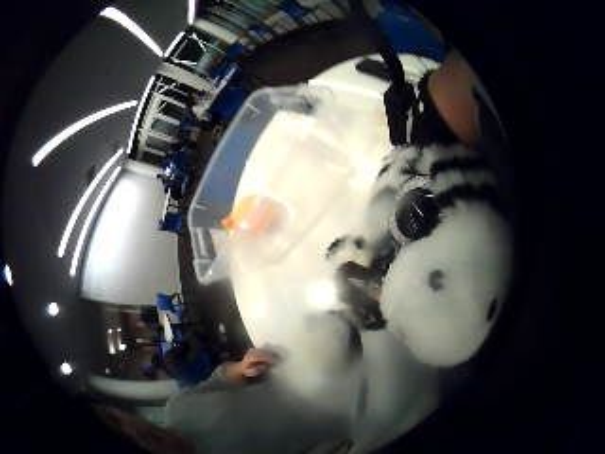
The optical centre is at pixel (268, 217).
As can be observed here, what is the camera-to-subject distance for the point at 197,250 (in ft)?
1.23
